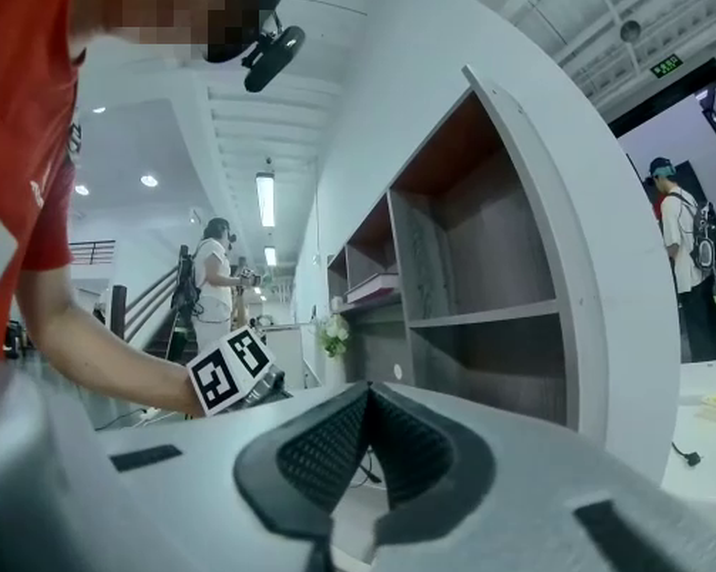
point (276, 266) depth value ... 397.9 centimetres
front-most of point (497, 114), point (283, 185) ... Point (497, 114)
distance from camera to point (483, 357) ... 34.4 centimetres
